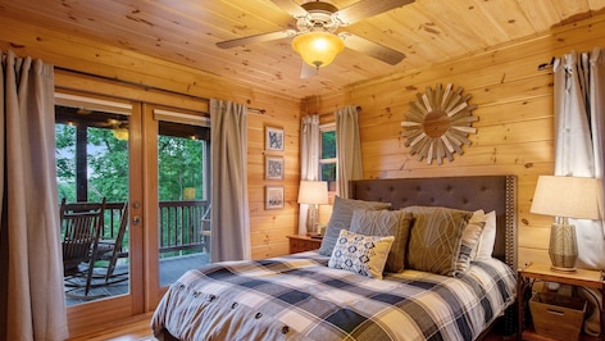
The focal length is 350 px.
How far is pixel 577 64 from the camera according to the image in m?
2.44

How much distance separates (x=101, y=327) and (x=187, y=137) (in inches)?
74.9

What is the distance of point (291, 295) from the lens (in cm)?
177

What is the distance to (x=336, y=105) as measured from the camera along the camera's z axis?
434cm

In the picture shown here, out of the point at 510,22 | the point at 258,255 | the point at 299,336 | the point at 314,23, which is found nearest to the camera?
the point at 299,336

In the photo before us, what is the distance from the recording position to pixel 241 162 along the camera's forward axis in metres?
3.88

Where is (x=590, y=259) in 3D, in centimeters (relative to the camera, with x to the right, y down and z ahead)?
(206, 64, 228)

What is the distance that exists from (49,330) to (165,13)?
2.47 m

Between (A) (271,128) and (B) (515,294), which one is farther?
(A) (271,128)

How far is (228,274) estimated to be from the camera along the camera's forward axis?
2.21 m

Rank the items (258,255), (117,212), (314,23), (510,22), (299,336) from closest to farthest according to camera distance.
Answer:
1. (299,336)
2. (314,23)
3. (510,22)
4. (117,212)
5. (258,255)

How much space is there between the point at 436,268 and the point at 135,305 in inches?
108

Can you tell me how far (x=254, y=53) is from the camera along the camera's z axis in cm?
327

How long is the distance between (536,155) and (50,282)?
12.8ft

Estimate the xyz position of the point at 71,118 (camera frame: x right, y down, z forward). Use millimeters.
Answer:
(-1899, -417, 3068)

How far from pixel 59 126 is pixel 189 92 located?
114 cm

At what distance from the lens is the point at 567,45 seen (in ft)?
8.45

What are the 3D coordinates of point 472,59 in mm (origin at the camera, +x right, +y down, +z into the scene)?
(1559, -1005, 3112)

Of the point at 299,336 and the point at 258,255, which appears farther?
the point at 258,255

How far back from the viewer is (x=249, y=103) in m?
4.17

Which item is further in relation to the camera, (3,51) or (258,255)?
(258,255)

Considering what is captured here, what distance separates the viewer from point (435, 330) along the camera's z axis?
1.63 meters

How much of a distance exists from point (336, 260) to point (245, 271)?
63cm
